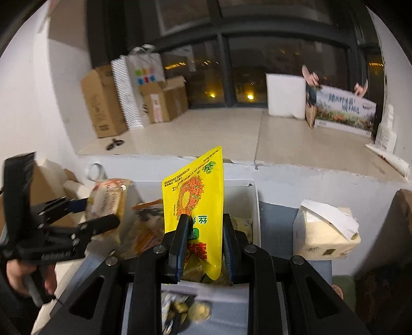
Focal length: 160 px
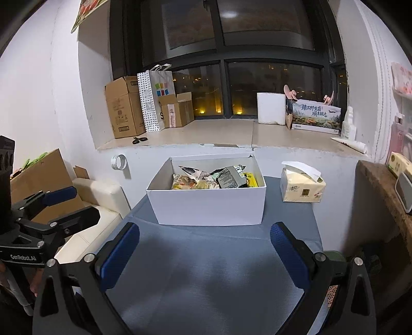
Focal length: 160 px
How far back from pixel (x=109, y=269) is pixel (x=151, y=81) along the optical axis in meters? 0.723 metres
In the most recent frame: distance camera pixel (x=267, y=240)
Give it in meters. 0.336 metres
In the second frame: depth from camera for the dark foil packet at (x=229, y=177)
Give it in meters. 0.407 metres
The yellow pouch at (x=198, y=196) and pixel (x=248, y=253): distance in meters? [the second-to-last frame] 0.066 metres
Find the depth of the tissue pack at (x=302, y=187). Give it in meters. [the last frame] 0.397 metres
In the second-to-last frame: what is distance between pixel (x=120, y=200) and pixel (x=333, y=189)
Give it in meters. 0.423 metres
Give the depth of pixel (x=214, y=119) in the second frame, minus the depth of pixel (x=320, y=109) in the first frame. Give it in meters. 0.605 metres
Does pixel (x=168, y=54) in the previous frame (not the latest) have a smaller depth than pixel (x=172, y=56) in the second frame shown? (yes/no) yes
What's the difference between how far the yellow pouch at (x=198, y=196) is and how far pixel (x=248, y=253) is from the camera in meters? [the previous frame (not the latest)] 0.055 metres
